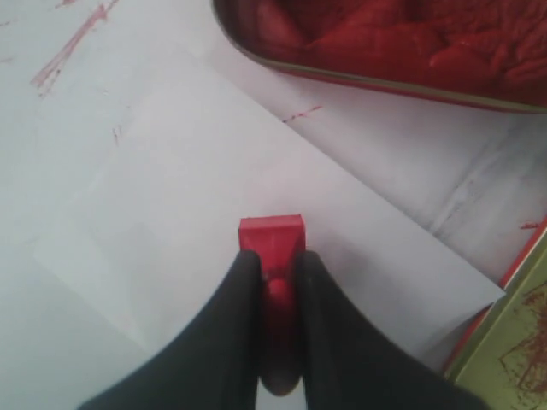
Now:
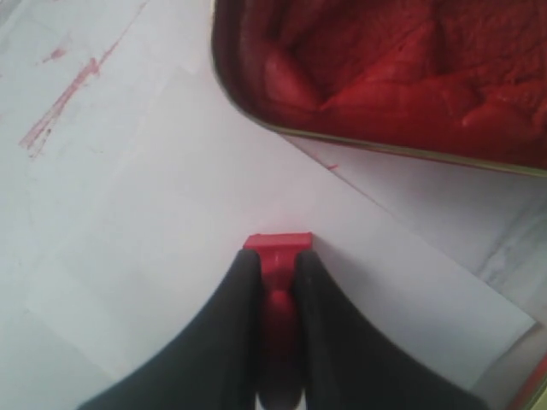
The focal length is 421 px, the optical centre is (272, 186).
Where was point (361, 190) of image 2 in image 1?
[344, 167]
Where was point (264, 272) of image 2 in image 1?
moved
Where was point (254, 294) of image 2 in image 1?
on the gripper
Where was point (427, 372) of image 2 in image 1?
on the gripper
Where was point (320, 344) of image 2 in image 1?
on the gripper
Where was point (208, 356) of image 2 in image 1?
on the gripper
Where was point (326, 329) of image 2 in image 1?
on the gripper
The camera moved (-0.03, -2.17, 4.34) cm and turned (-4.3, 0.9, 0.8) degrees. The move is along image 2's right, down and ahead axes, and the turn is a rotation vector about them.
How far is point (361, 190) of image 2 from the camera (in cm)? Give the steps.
Match in image 1: (344, 167)
Lens distortion: small
Corrected for the turn = (344, 167) rotated by (4.3, -0.9, -0.8) degrees = (337, 134)
Disparity in y = 134 - 190 = -56 px
Pixels from centre = 134 - 186 = -52 px
Depth = (focal length * move down - pixels from centre * move ahead) / disparity = (421 * (-2.17) - (-52) * 4.34) / (-56) = (-913.57 - (-225.68)) / (-56) = -687.89 / (-56) = 12.3 cm
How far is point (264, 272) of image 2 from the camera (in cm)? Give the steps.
Match in image 1: it moved, so can't triangulate
Estimated depth: about 11.2 cm
